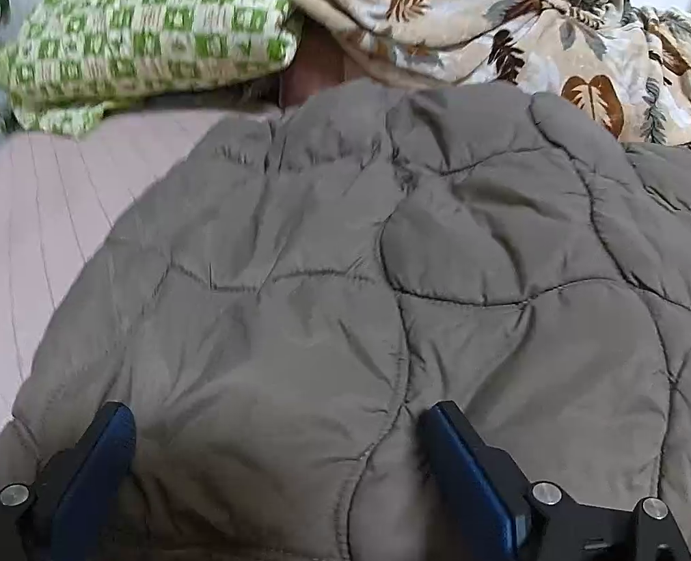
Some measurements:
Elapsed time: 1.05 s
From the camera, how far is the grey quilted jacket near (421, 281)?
142 millimetres
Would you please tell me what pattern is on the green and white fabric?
It has a checkered pattern of green and whitish squares.
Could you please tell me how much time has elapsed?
1.05 s
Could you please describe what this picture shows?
A puffy grey quilted item lies spread out on a pale pink surface, with patterned fabrics behind it and two dark gripper fingers in the foreground.
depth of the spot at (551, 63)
517 millimetres
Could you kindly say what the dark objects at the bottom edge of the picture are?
The gripper's fingers
